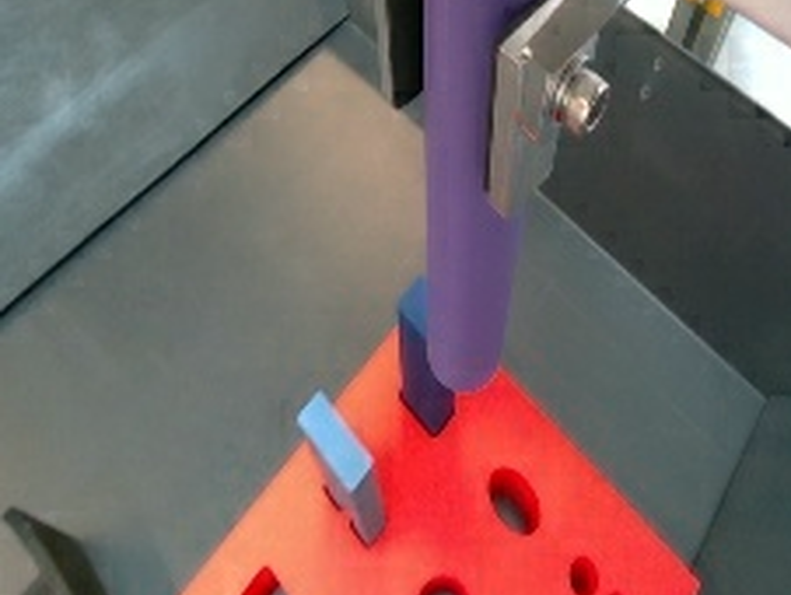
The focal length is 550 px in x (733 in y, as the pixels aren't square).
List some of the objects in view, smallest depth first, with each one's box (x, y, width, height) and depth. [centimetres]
1. light blue block: [298, 392, 87, 154]; 25.9 cm
2. dark blue block: [399, 276, 56, 158]; 33.4 cm

